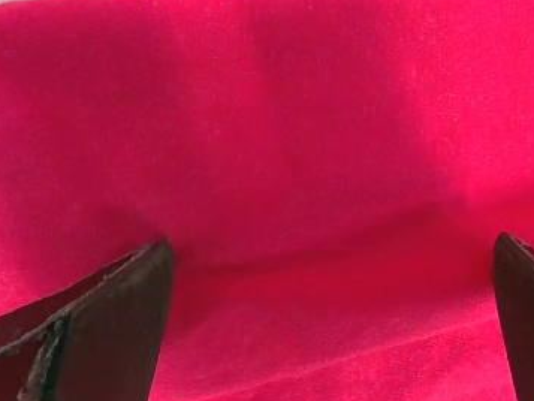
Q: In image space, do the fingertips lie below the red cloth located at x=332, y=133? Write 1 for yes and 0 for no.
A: 1
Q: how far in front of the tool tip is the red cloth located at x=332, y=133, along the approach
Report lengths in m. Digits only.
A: 0.016
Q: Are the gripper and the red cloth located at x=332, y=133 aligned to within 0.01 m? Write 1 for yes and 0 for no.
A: 0
